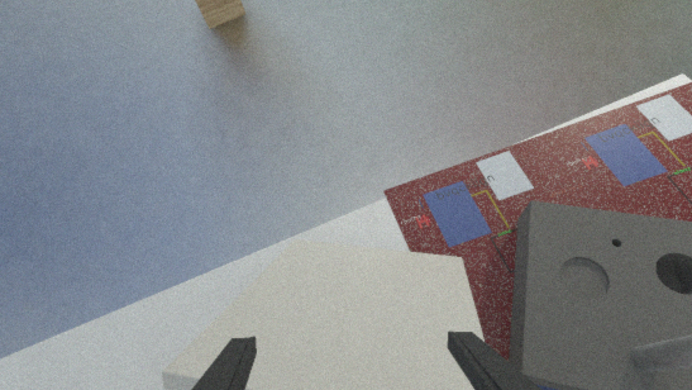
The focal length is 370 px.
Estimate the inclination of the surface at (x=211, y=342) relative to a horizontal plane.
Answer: Approximately 48°
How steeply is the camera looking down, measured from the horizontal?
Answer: Approximately 59°
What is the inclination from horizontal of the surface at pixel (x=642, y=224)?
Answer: Approximately 0°
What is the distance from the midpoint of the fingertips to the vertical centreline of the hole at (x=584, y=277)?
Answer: Approximately 7 in
